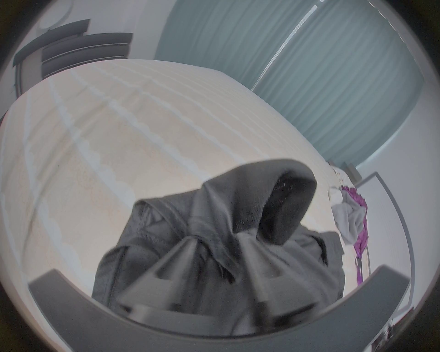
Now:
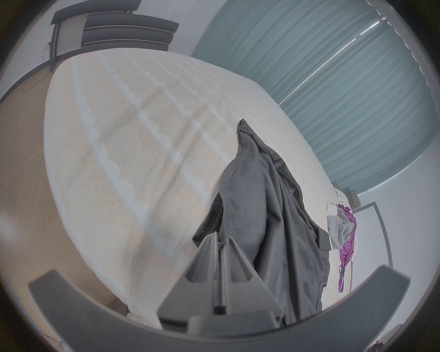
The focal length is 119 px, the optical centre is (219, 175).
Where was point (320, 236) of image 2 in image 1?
[327, 249]
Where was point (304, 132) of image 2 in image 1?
[285, 113]
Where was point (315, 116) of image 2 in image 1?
[294, 93]
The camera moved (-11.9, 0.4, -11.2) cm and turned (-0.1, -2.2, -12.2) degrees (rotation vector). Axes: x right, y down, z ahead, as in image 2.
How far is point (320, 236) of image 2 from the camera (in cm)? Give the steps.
Match in image 1: (327, 249)
Lens distortion: too large to triangulate
Estimated depth ≈ 27.0 cm
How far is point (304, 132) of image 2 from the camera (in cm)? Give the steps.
Match in image 1: (285, 113)
Lens distortion: too large to triangulate
Estimated depth ≈ 123.3 cm
